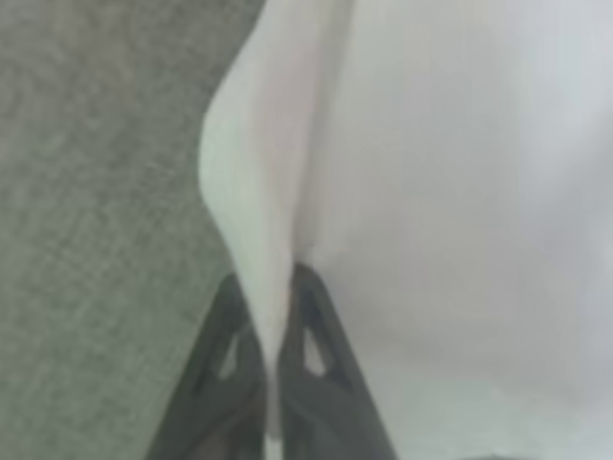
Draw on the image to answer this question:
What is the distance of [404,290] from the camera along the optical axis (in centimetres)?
10.7

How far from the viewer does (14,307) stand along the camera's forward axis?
11.1 cm

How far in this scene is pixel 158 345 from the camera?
0.11 metres

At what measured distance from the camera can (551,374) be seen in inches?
4.27

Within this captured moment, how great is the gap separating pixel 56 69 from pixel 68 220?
0.077 feet

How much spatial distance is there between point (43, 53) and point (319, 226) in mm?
49

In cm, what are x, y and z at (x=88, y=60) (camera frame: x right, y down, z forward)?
(-3.3, -2.6, 10.3)

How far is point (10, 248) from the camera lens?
0.11 m

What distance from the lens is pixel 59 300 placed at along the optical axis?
0.11 meters

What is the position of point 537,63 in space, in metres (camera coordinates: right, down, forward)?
(0.035, -0.025, 0.102)

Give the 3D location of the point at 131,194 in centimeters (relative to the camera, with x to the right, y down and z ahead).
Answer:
(-2.7, -0.6, 10.6)

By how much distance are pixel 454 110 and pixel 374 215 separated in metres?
0.02

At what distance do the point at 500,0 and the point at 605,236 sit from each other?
0.132 feet

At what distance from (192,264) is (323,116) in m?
0.03

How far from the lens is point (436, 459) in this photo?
0.372 ft

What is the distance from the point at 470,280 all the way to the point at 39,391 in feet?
0.24

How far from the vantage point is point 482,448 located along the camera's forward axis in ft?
0.37

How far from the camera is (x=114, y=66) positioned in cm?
10.3
